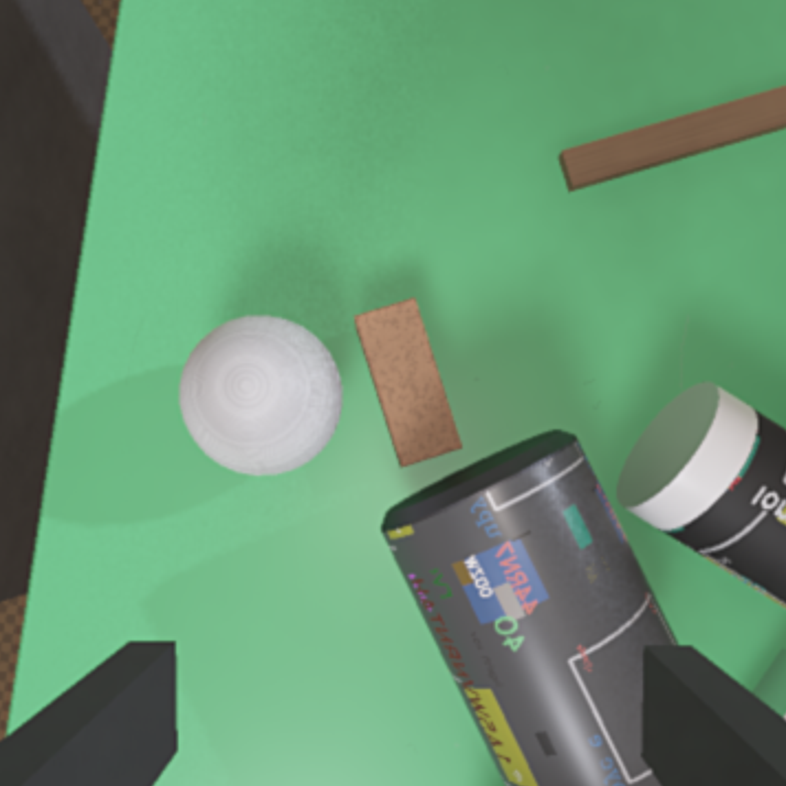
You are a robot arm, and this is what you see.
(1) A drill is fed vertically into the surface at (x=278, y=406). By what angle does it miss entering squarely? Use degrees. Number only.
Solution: 24
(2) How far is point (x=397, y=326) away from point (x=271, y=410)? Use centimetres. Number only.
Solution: 6
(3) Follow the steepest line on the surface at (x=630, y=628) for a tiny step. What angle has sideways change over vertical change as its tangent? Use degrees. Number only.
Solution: 61
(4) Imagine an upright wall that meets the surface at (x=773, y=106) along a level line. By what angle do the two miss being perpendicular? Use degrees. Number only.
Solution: 0
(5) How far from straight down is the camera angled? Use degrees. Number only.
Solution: 7
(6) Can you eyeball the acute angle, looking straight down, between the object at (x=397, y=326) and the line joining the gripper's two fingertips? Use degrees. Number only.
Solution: 72
